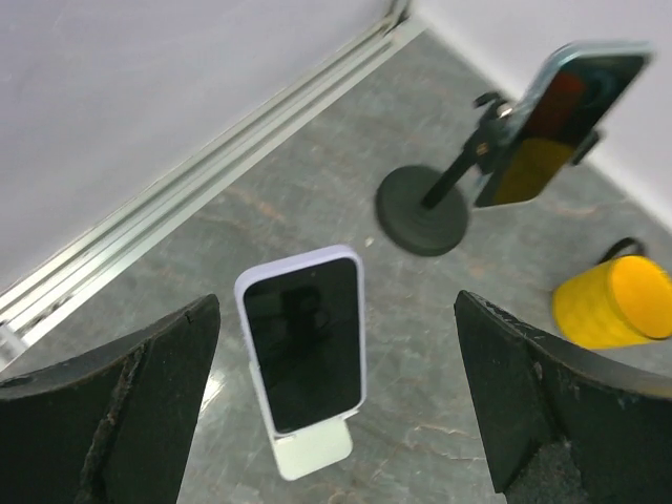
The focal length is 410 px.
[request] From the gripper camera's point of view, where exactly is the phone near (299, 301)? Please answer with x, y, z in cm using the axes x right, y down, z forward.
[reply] (-2.4, 2.8, 23.9)
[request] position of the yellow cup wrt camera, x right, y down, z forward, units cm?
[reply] (25.8, 4.8, 38.2)
